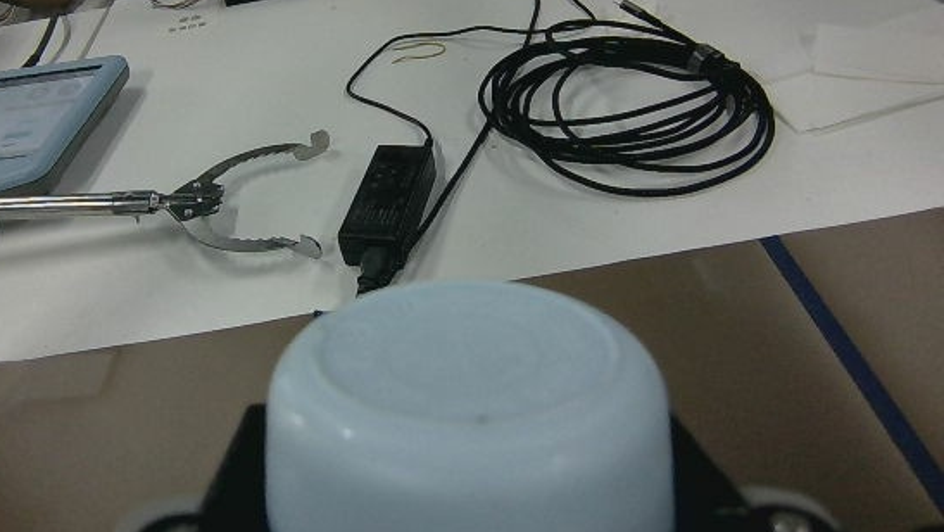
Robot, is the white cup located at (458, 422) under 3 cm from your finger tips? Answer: no
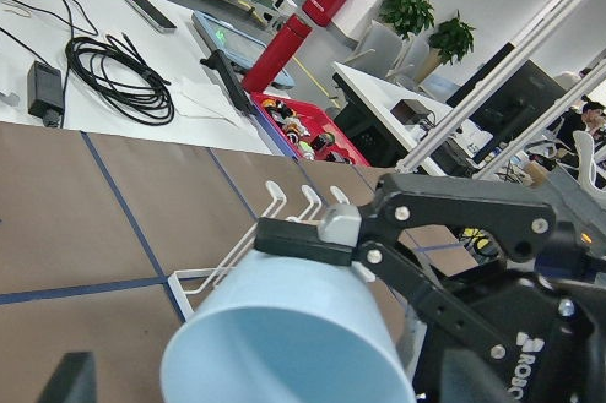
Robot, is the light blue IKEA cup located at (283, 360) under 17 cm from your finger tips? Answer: yes
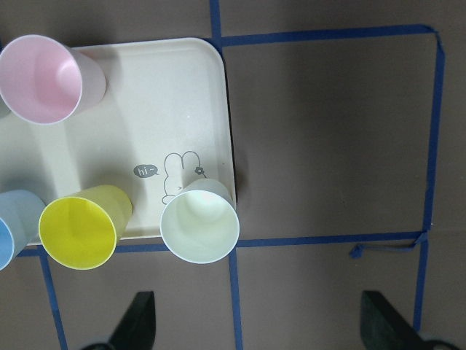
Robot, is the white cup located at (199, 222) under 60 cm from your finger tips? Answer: yes
